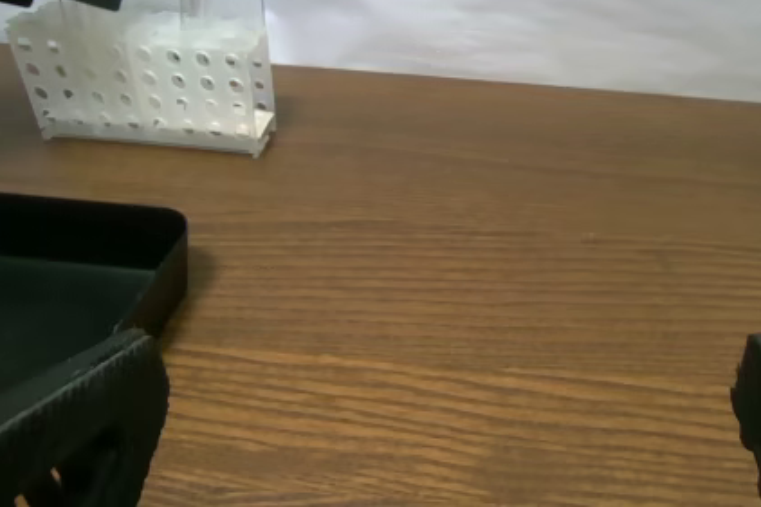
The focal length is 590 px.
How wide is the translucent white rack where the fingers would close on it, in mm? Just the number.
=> 100
